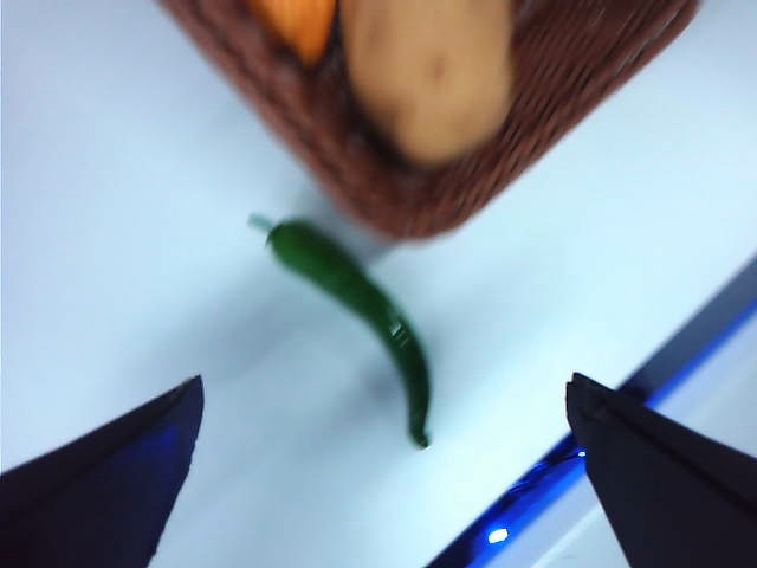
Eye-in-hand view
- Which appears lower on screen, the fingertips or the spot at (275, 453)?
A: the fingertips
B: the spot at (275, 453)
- B
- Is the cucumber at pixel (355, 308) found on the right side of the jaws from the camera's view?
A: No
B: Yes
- A
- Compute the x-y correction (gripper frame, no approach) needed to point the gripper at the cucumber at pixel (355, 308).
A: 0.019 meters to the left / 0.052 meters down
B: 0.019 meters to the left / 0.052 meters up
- A
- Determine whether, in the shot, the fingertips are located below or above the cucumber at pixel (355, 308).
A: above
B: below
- B
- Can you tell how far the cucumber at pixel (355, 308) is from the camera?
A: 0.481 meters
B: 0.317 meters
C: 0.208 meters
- B
